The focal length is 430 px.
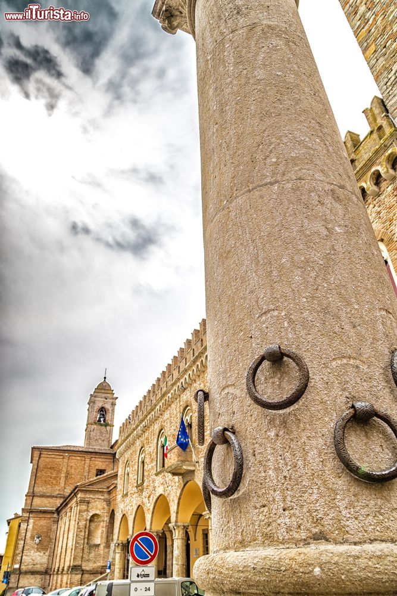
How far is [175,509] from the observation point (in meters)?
14.8

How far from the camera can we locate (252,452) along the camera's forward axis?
1448 millimetres

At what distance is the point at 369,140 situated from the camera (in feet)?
30.7

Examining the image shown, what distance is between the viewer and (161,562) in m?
20.0

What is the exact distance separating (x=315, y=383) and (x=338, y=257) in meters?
0.54

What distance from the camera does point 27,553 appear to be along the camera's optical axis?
37969 millimetres

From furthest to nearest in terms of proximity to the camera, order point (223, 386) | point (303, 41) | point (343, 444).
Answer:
point (303, 41), point (223, 386), point (343, 444)

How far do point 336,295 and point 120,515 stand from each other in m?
24.1

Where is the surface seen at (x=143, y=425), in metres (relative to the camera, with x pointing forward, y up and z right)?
(20.33, -6.03, -2.63)

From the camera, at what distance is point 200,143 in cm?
261

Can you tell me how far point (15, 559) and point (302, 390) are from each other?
46047 mm

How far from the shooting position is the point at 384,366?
4.79 ft

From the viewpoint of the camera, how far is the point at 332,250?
1.70 metres

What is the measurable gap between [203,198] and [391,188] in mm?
7389

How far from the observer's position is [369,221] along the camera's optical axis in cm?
199

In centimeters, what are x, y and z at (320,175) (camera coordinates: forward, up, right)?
(190, 54, 54)

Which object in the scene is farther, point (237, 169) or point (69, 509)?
point (69, 509)

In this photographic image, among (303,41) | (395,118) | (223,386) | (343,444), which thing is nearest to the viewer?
(343,444)

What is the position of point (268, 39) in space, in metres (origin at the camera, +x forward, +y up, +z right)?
(2.35, 1.41, 0.38)

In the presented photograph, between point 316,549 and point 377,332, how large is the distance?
0.75 metres

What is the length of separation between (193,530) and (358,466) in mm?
17081

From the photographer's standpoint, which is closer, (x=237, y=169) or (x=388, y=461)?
(x=388, y=461)

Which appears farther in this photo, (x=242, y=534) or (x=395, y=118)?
(x=395, y=118)
